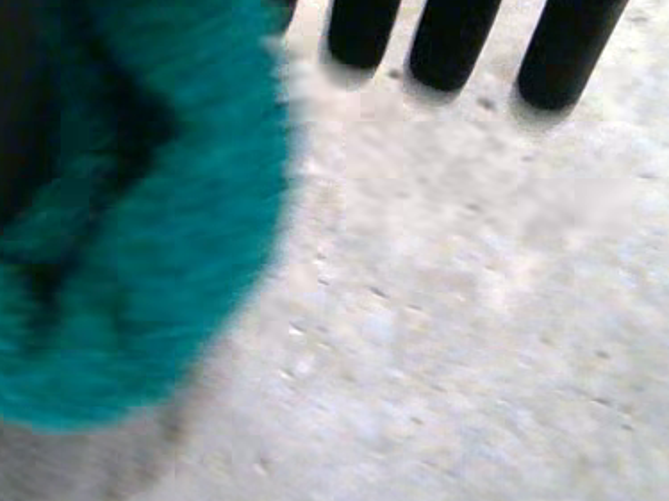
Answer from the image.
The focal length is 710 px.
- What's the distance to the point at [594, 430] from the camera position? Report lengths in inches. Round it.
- 24 in
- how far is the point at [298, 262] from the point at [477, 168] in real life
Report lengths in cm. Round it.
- 16 cm
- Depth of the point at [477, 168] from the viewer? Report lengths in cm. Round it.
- 55 cm
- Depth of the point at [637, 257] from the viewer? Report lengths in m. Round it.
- 0.58 m
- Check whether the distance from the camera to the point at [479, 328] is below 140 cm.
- yes
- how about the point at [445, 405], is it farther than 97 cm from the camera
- no
